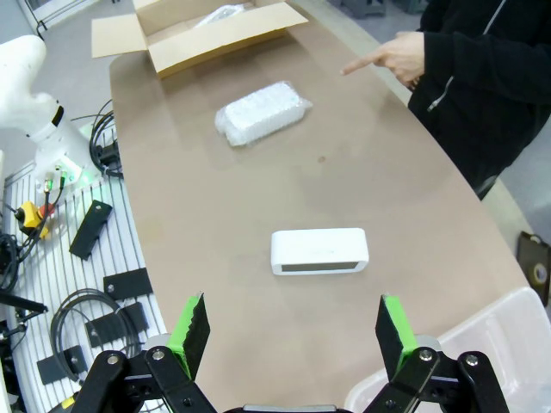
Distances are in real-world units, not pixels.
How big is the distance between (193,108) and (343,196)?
37.0 centimetres

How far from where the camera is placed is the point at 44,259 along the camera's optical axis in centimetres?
65.2

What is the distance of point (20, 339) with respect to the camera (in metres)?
0.55

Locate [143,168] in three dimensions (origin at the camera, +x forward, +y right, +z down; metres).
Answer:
(0.575, -0.261, -0.089)

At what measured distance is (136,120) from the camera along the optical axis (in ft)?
2.08

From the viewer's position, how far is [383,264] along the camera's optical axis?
47.4 centimetres

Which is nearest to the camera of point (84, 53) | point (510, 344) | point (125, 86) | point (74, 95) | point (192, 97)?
point (510, 344)

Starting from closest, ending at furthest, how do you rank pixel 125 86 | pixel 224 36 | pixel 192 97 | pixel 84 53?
pixel 224 36
pixel 192 97
pixel 125 86
pixel 84 53

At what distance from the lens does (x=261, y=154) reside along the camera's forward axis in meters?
0.57

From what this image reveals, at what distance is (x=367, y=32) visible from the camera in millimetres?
2114

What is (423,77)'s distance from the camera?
0.66 metres

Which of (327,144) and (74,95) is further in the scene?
(74,95)

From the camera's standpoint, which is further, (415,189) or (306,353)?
(415,189)

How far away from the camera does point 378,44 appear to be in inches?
80.27

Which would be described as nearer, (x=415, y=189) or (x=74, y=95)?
(x=415, y=189)

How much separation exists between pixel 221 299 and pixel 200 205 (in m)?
0.17

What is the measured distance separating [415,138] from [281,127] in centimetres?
27.3

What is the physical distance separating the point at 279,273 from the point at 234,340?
0.400 ft

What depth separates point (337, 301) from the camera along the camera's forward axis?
1.488 ft

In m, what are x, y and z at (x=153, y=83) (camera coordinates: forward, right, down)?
(0.685, -0.301, -0.322)

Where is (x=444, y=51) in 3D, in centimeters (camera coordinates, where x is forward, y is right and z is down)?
(41.1, 27.7, -26.7)

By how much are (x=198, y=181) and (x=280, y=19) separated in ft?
1.32

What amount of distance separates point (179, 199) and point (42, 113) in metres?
0.43
